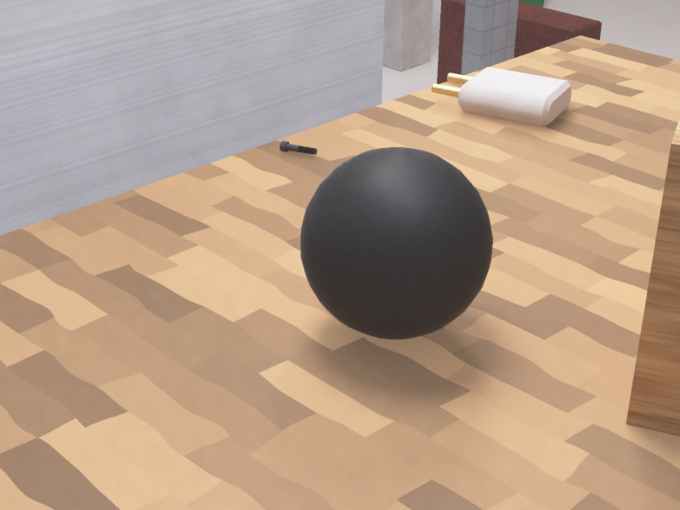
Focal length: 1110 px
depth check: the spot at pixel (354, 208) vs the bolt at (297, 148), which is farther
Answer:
That would be the bolt at (297, 148).
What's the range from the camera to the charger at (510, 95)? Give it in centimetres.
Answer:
Maybe 52.0 cm.
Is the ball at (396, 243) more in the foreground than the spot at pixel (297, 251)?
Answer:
yep
